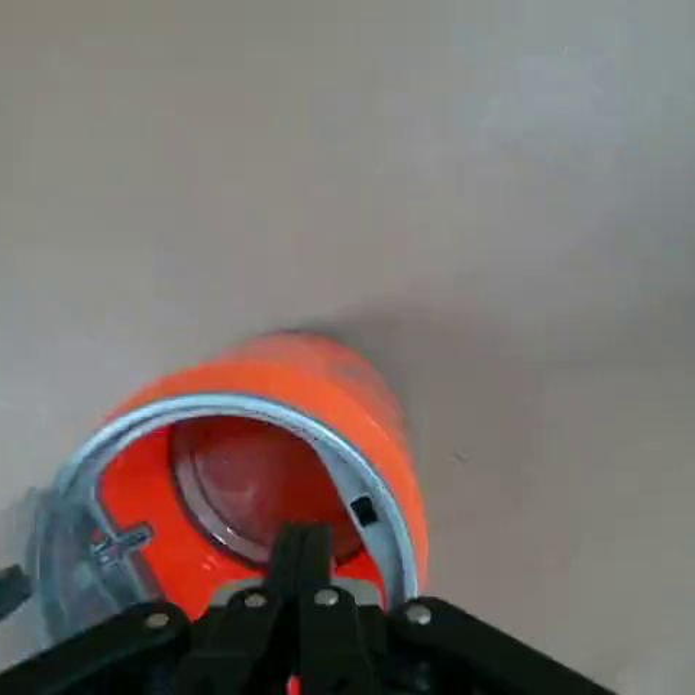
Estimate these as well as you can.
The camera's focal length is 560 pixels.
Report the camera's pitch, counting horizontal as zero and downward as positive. 83°
